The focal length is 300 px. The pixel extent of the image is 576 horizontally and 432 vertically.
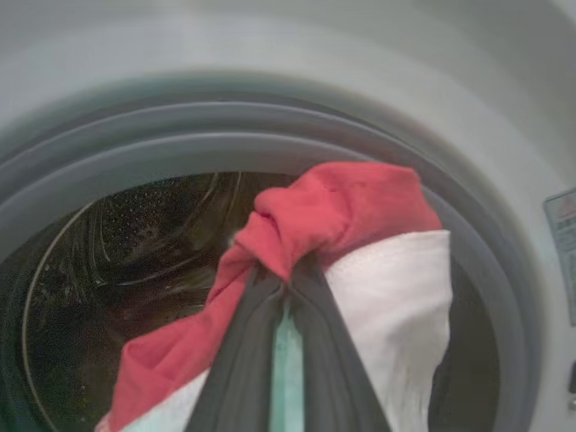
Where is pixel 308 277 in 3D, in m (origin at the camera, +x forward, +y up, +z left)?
(0.083, -0.017, -0.006)

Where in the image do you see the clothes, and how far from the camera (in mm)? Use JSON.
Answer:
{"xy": [333, 204], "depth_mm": 100}

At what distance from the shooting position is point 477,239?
140 millimetres

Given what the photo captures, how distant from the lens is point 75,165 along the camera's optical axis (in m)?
0.11

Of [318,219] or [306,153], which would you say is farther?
[306,153]

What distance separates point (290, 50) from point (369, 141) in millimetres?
48

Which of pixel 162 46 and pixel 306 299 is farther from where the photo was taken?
pixel 162 46

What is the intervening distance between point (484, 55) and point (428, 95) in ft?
0.10

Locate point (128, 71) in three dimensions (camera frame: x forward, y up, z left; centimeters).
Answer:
(10.4, 5.2, 5.8)

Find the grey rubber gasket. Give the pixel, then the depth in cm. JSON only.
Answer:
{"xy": [153, 150], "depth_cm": 11.4}

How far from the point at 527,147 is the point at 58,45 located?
19.8 centimetres

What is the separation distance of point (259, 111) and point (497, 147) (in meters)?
0.11

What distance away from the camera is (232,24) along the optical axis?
0.11 m

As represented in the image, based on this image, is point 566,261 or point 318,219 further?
point 566,261

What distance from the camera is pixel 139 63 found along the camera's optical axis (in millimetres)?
105

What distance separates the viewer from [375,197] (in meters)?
0.10

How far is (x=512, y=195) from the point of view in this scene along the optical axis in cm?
13.8

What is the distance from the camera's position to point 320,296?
7.6cm

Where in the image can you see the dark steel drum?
[141, 240]

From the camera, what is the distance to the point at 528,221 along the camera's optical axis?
5.61 inches
